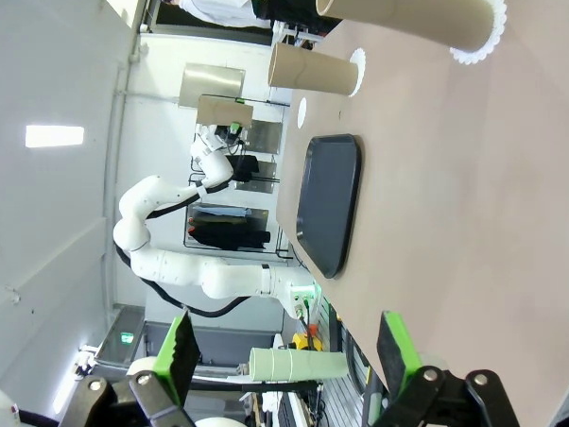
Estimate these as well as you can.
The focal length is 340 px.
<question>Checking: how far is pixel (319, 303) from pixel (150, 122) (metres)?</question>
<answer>4.11</answer>
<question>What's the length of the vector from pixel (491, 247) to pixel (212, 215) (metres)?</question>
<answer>4.43</answer>
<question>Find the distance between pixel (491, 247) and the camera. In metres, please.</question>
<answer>0.25</answer>
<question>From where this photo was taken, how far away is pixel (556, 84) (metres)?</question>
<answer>0.18</answer>
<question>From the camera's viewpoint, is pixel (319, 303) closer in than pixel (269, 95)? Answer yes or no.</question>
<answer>yes</answer>
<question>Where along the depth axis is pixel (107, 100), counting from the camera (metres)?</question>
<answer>3.75</answer>
